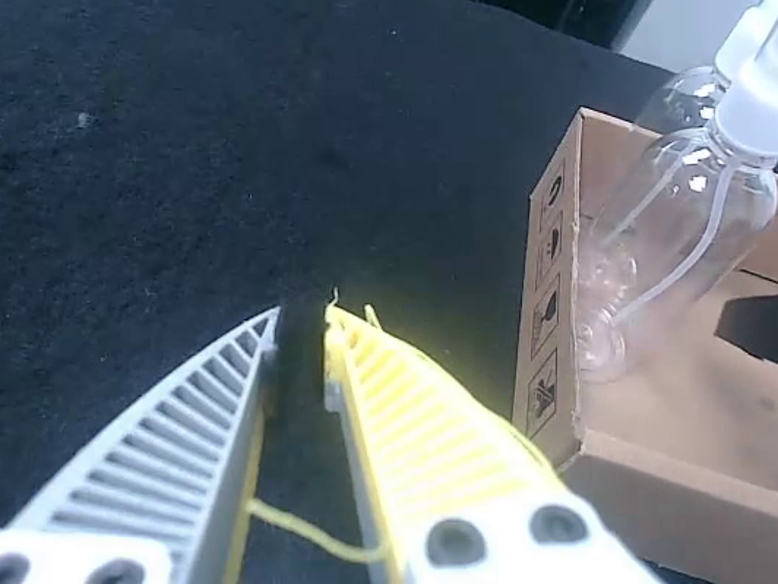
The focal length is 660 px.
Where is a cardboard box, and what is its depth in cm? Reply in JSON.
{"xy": [708, 455], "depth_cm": 23.9}
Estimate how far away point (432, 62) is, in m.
0.366
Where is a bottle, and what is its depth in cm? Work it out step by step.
Position in the image: (685, 214)
Endpoints: (661, 138), (760, 231)
Span in the image = √((760 - 661)² + (231 - 138)²) = 136 px
True span ≈ 3.9 cm
Distance = focal length · true span / span in the image = 660 · 3.9 / 136 = 18.9 cm
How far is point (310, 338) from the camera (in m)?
0.232
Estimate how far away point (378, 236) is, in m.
0.272
